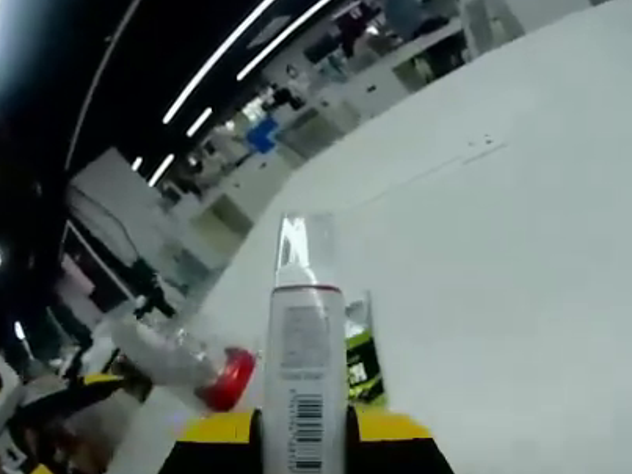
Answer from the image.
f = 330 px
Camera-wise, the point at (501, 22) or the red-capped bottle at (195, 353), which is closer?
the red-capped bottle at (195, 353)

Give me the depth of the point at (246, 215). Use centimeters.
324.4 centimeters

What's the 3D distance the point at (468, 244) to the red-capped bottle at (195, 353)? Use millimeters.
266 millimeters

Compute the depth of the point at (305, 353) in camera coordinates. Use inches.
4.2 inches

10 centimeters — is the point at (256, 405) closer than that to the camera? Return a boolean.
false

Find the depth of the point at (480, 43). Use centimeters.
134.4 centimeters

